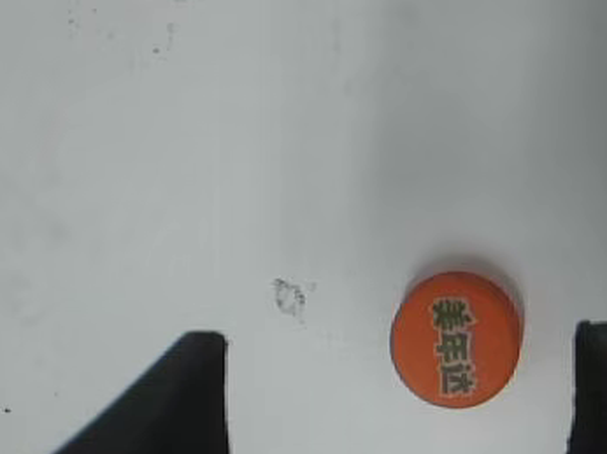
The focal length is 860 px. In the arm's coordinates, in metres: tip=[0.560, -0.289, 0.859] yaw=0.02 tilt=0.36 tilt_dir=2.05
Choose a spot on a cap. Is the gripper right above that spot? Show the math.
Cap: at (453, 335)
Spot straight below the gripper: (445, 304)
Offset right in the image ≈ 0.002 m
Offset up in the image ≈ -0.007 m
Image right, in the arm's axes = (cos(yaw), sin(yaw)) = (cos(0.02), sin(0.02)) = (1.000, 0.020)
Image up, in the arm's axes = (-sin(yaw), cos(yaw)) = (-0.020, 1.000)
Move = offset right · image right + offset up · image up = 0.002 · (1.000, 0.020) + (-0.007) · (-0.020, 1.000) = (0.002, -0.007) m
New position = tip + move = (0.560, -0.289) + (0.002, -0.007) = (0.562, -0.296) m
Distance to move = √(0.002² + (-0.007)²) = 0.007 m
Lined up (within 0.02 m)? 0.007 < 0.02, so yes
